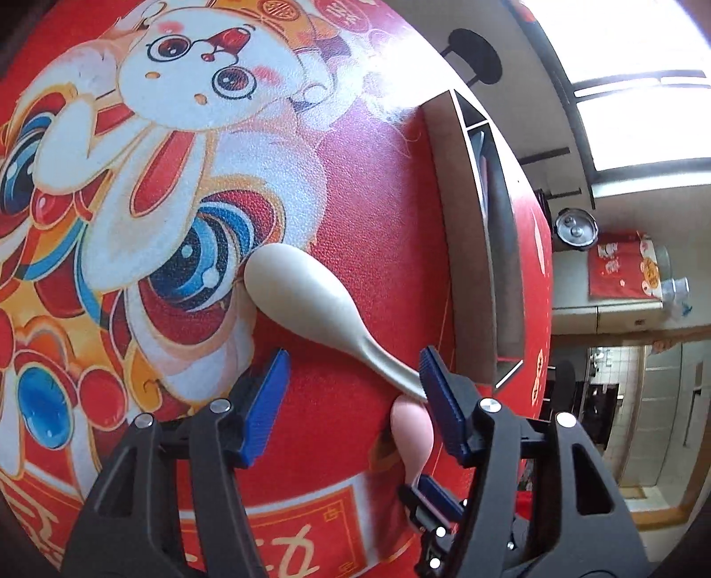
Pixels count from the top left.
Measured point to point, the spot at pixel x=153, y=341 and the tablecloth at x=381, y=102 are 9.0 inches apart.
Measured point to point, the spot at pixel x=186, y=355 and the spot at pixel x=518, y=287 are 11.3 inches apart.
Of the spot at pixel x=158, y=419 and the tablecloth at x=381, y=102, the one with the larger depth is the tablecloth at x=381, y=102.
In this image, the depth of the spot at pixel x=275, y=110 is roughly 5.2 inches.
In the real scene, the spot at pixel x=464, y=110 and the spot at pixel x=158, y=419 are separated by 13.9 inches, point to point.
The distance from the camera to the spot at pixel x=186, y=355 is 3.9 inches.
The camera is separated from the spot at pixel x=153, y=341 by 3.5 inches.
